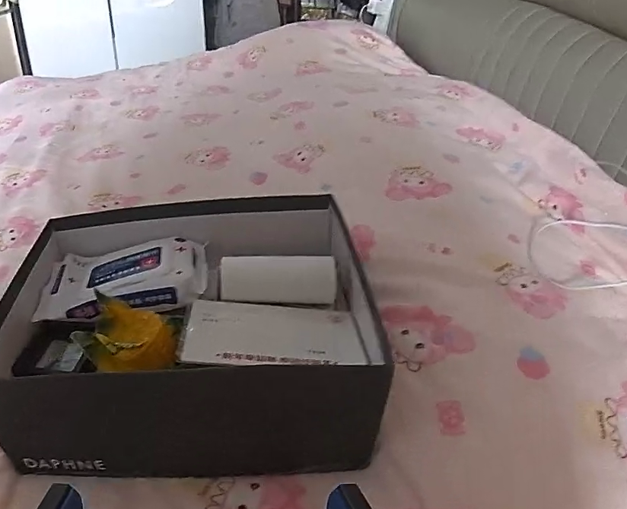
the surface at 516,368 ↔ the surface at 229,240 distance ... 11.9 inches
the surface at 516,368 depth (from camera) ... 14.0 inches
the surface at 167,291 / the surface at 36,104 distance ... 34.1 inches
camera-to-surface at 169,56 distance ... 74.2 inches
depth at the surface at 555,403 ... 12.8 inches
